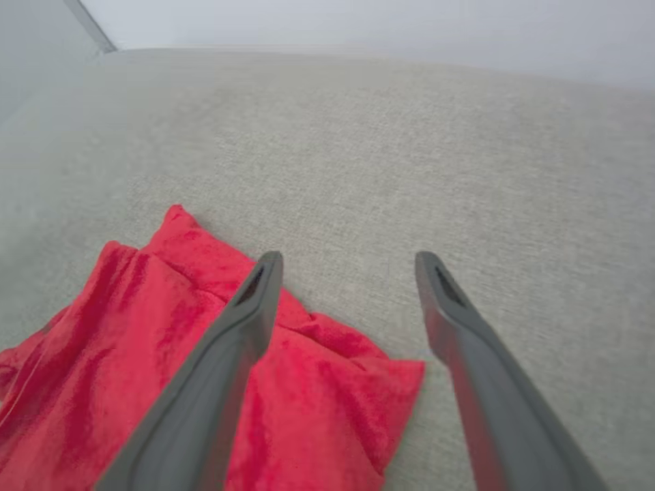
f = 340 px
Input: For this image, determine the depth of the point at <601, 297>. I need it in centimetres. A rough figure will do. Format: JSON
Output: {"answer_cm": 17}
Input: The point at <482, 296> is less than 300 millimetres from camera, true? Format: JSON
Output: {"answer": true}
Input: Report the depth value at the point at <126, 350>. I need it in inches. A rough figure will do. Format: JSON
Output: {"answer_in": 7}
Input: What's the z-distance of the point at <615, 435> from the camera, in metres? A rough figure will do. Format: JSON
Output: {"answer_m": 0.14}
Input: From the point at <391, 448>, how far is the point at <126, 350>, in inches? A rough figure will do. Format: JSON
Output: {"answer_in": 6}
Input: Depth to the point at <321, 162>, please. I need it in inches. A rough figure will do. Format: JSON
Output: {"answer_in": 11}
